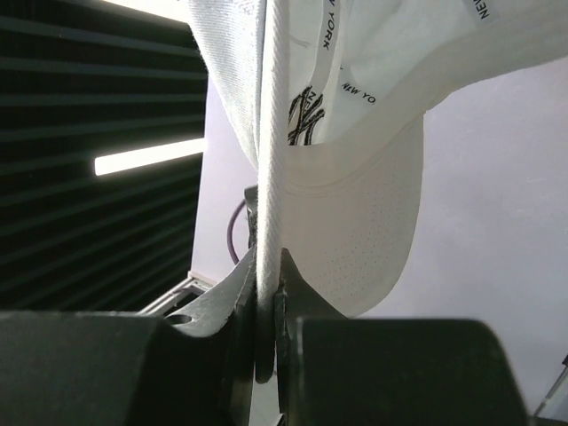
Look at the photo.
The camera sees the spot at pixel (114, 67) at a depth of 2.00 metres.
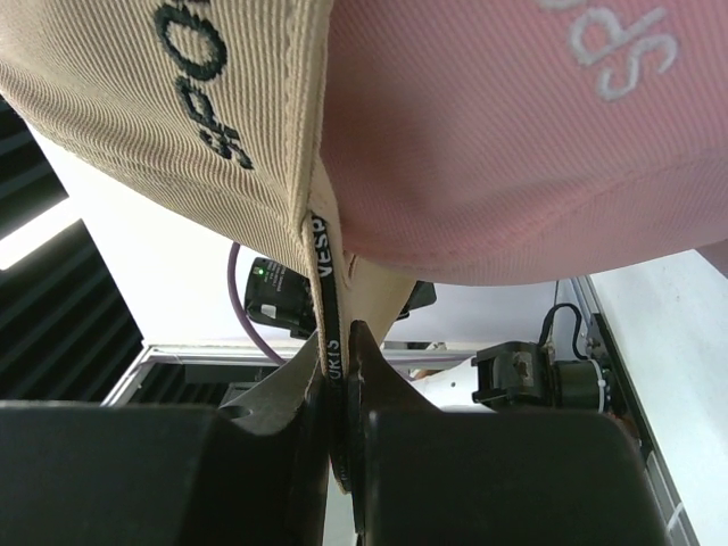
The camera sees the spot at pixel (610, 391) at a depth of 0.50 metres.
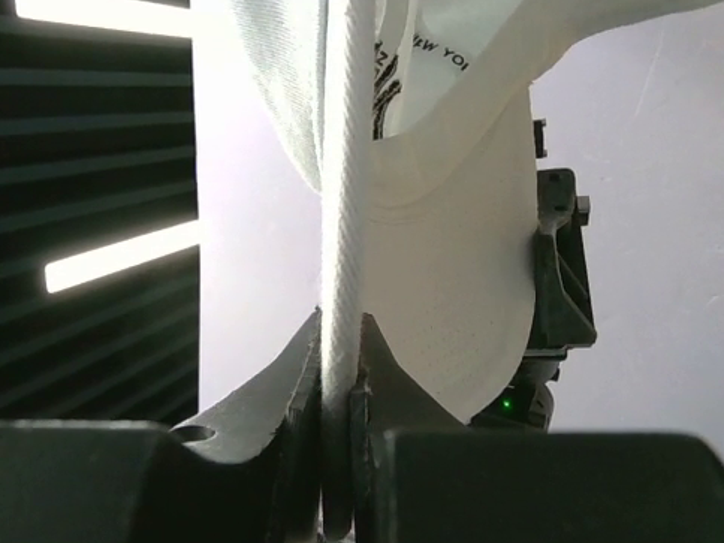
The camera sees the spot at pixel (364, 78) at a depth of 0.09 metres.
